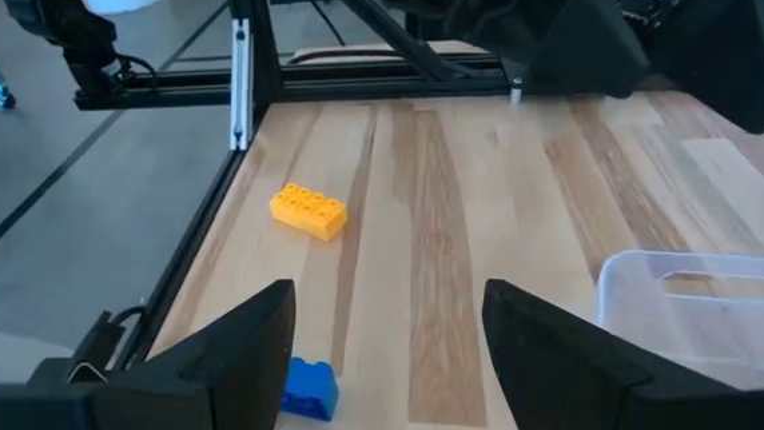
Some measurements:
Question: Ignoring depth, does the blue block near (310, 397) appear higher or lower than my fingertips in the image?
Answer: lower

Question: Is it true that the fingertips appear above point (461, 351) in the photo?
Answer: yes

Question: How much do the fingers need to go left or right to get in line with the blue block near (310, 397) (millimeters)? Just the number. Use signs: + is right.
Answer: -33

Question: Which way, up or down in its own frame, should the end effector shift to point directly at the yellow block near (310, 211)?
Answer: down

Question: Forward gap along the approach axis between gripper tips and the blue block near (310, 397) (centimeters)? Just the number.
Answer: 9.9

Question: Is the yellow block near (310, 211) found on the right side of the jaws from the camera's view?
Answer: no

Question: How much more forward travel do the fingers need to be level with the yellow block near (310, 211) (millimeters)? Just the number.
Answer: 256

